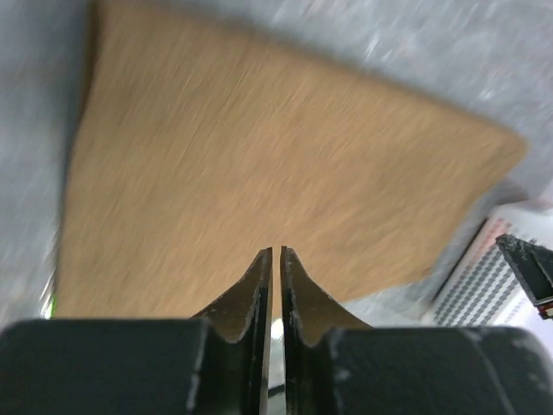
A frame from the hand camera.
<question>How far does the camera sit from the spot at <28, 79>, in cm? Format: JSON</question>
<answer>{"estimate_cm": 13.7}</answer>
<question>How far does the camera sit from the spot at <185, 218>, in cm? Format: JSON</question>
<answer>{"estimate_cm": 21.9}</answer>
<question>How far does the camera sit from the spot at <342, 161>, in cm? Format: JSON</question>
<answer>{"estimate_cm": 27.7}</answer>
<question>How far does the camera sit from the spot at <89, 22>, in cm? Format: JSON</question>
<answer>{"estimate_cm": 13.9}</answer>
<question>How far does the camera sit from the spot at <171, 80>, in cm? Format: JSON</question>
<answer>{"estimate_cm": 16.9}</answer>
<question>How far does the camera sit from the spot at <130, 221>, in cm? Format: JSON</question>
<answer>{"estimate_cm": 19.7}</answer>
